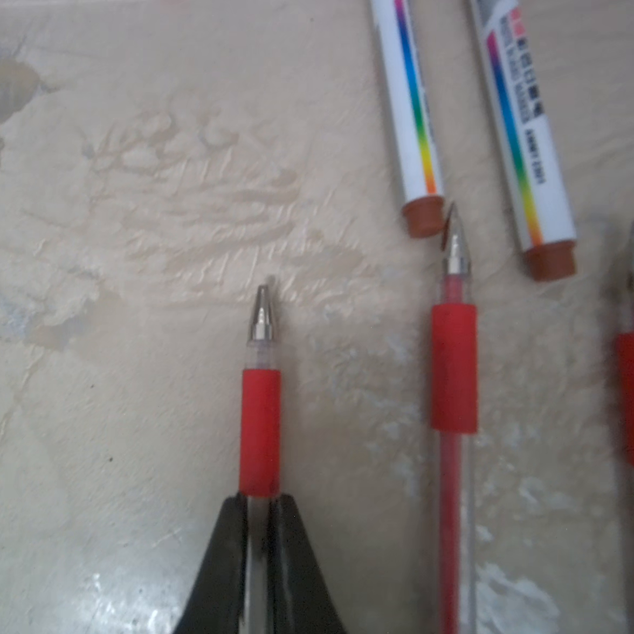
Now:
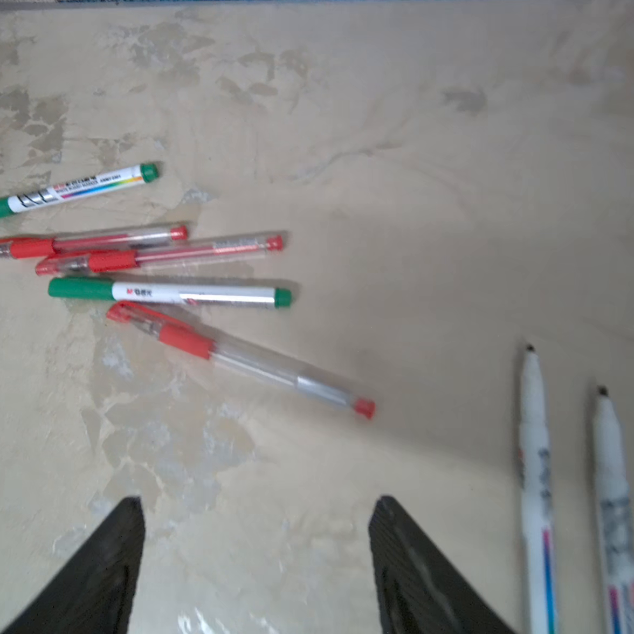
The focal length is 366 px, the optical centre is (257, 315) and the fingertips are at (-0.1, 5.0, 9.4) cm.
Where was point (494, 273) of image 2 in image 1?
out of view
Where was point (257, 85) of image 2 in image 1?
out of view
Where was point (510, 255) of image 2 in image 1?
out of view
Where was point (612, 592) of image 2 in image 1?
[489, 38]
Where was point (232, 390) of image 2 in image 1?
[4, 27]
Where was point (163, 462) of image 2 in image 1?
out of view
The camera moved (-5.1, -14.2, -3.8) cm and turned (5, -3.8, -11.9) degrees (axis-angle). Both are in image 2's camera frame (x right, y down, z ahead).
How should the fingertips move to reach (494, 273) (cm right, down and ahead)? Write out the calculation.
In image 1: out of view, so can't triangulate
Depth ≈ 17.9 cm
Right of the camera ≈ 11.6 cm
Down from the camera ≈ -1.9 cm
Offset = (right, down, depth) − fingertips = (11.6, -1.9, 17.9) − (-0.1, 5.0, 9.4) = (11.7, -6.9, 8.5) cm
Between the fingers? no
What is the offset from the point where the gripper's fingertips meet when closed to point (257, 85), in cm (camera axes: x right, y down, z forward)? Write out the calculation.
In image 1: out of view, so can't triangulate
Depth ≈ 23.4 cm
Right of the camera ≈ 0.0 cm
Down from the camera ≈ -13.8 cm
Offset = (right, down, depth) − fingertips = (0.0, -13.8, 23.4) − (-0.1, 5.0, 9.4) = (0.1, -18.8, 14.0) cm
Between the fingers? no
